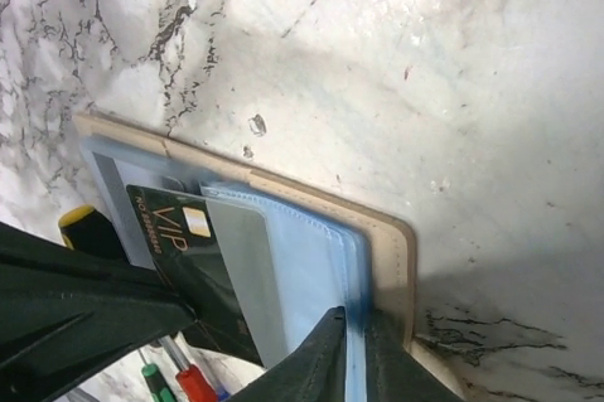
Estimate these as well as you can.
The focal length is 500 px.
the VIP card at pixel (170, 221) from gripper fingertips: 3.1 inches
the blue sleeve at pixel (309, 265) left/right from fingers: left 0.6 inches
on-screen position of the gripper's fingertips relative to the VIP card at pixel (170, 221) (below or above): below
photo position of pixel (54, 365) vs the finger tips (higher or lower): lower
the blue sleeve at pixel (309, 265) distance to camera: 6.1 inches
